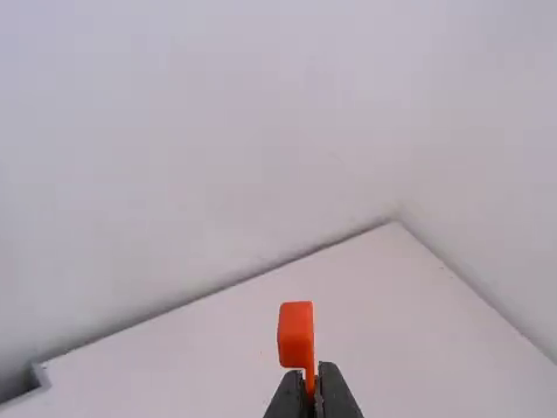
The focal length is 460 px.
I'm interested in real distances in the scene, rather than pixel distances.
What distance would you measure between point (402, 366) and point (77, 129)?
0.560 metres

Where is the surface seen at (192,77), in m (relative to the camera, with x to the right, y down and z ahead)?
(-0.076, -0.116, 0.413)

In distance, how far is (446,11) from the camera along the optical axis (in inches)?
24.38

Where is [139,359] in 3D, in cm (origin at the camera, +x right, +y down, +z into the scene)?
(-16.2, 17.6, 53.8)

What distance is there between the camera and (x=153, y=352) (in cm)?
55.2

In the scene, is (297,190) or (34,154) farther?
(297,190)

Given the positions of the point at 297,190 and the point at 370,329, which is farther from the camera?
the point at 370,329

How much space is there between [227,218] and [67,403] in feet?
0.875

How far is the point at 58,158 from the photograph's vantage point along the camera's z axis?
1.221 feet

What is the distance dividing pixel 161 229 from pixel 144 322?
143 millimetres

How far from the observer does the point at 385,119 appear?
705 mm

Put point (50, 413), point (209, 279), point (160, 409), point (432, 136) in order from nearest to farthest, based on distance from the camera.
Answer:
point (50, 413), point (160, 409), point (209, 279), point (432, 136)

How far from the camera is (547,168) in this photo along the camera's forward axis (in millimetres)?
796

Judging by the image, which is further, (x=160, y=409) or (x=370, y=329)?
(x=370, y=329)

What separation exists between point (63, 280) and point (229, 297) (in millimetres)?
252

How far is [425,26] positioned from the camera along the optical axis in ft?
1.996

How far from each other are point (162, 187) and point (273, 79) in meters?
0.160

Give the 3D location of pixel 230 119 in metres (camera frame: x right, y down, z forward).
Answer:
(-0.049, -0.092, 0.479)

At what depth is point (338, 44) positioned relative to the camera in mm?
517

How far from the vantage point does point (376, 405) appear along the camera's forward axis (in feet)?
1.996

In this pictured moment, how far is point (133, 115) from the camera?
395mm

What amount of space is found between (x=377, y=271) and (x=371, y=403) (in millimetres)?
292

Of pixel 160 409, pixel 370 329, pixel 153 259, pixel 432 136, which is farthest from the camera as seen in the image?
pixel 432 136
